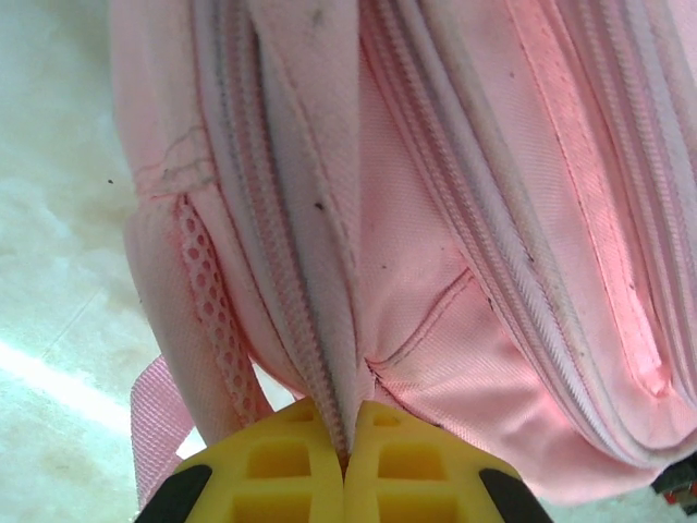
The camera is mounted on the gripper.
Which of the two, point (87, 453) or point (481, 478), is further from the camera? Use a full sentence.
From the camera's viewpoint, the farther of point (87, 453) and point (481, 478) is point (87, 453).
For point (16, 137) and point (97, 488), whose distance to the camera is larger? Use a full sentence.
Between point (16, 137) and point (97, 488), the one lying at greater depth is point (97, 488).
Point (210, 474) vs point (22, 341): is the first one farther from the camera? (Y/N)
N
Depth estimate for point (331, 335), please. Use a full sentence.
Point (331, 335) has a depth from the camera of 7.6 centimeters.
Point (97, 488) and point (331, 335): distance? Use a full sentence.
The straight-line distance between point (97, 488) and point (331, 335) is 18.2 centimeters.
